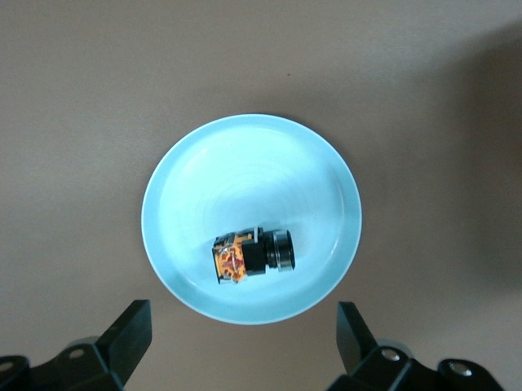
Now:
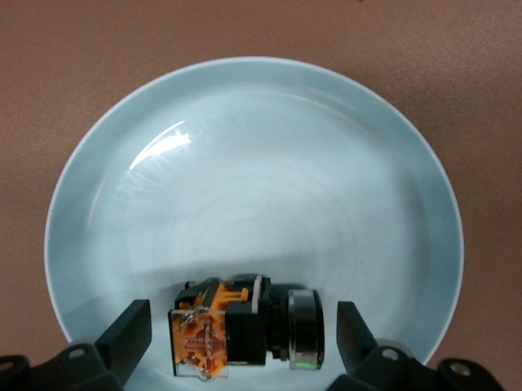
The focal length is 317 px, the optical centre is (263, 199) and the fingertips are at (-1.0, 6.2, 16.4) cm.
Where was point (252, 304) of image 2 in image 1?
[254, 239]
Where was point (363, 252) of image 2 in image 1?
[311, 207]
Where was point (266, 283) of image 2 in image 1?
[260, 230]
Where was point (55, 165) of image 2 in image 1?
[136, 182]
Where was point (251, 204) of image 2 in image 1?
[247, 188]
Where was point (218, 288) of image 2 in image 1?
[234, 237]
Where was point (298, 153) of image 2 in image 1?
[268, 158]
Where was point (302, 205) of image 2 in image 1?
[275, 186]
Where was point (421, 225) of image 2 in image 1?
[339, 190]
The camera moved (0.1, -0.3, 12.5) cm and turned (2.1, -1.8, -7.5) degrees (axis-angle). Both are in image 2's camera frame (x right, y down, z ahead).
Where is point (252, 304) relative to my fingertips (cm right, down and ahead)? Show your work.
Same point in image 1: (254, 239)
Lens distortion: small
Corrected for the turn = (254, 239) rotated by (-2.1, 1.8, 7.5) degrees = (258, 250)
Parallax in y = 250 − 304 = -54 px
Pixels from centre = 250 − 199 = 51 px
Depth = (focal length × move down − pixels from centre × move ahead) ÷ parallax = (317 × (-0.3) − 51 × 12.5) ÷ (-54) = (-95.1 − 637.5) ÷ (-54) = -732.6 ÷ (-54) = 13.6 cm
Right of the camera = (x − centre x) × depth ÷ focal length = (252 − 263) × 13.6 ÷ 317 = -0.5 cm
Down from the camera = (y − centre y) × depth ÷ focal length = (304 − 199) × 13.6 ÷ 317 = 4.5 cm
From the fingertips = (right, down, depth) − fingertips = (-0.5, 4.5, 13.6) − (-1.0, 6.2, 16.4) = (0.5, -1.7, -2.8) cm
Between the fingers? no
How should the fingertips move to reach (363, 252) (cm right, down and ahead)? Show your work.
Same point in image 1: (311, 207)
Lens distortion: small
Corrected for the turn = (311, 207) rotated by (-2.1, 1.8, 7.5) degrees = (319, 226)
Parallax in x = 319 − 363 = -44 px
Pixels from centre = 319 − 263 = 56 px
Depth = (focal length × move right − pixels from centre × move ahead) ÷ parallax = (317 × 0.1 − 56 × 12.5) ÷ (-44) = (31.7 − 700) ÷ (-44) = -668.3 ÷ (-44) = 15.2 cm
Right of the camera = (x − centre x) × depth ÷ focal length = (363 − 263) × 15.2 ÷ 317 = 4.8 cm
Down from the camera = (y − centre y) × depth ÷ focal length = (252 − 199) × 15.2 ÷ 317 = 2.5 cm
From the fingertips = (right, down, depth) − fingertips = (4.8, 2.5, 15.2) − (-1.0, 6.2, 16.4) = (5.8, -3.7, -1.2) cm
Between the fingers? no
